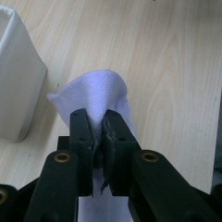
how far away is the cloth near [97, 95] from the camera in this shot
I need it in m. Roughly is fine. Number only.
0.11
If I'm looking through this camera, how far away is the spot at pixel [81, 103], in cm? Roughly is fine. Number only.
12
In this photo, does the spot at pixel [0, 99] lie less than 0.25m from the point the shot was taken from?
Yes.
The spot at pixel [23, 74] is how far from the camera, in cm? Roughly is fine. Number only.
18
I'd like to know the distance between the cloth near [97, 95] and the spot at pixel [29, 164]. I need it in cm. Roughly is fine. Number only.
15
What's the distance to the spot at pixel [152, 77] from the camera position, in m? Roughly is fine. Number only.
0.26
